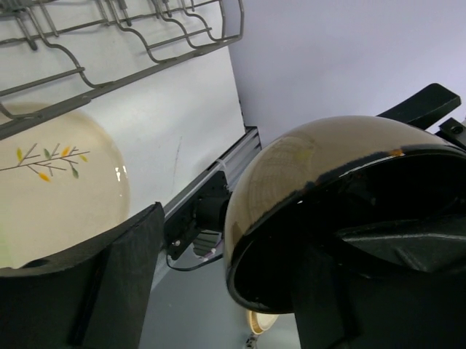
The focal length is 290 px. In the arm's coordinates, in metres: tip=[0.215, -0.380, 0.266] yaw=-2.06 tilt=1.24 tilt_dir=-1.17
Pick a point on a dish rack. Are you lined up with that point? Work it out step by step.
Dish rack: at (170, 32)
Where the gripper would land if lowered vertically: (220, 210)
Offset right in the picture ≈ 0.219 m, after correcting for the viewing angle (in raw pixels, the point is left of the landing spot)
Offset up in the picture ≈ 0.225 m
Picture right, in the arm's axes = (cos(yaw), sin(yaw)) = (cos(-2.06), sin(-2.06)) = (-0.470, -0.883)
Picture up, in the arm's axes = (-sin(yaw), cos(yaw)) = (0.883, -0.470)
Move = offset right · picture right + offset up · picture up = 0.219 · (-0.470, -0.883) + 0.225 · (0.883, -0.470) = (0.096, -0.299) m
Target = tip + move = (0.215, -0.380) + (0.096, -0.299) = (0.311, -0.679) m
Distance to move = √(0.096² + (-0.299)²) = 0.314 m
Lined up (within 0.02 m)? 0.314 ≥ 0.02, so no
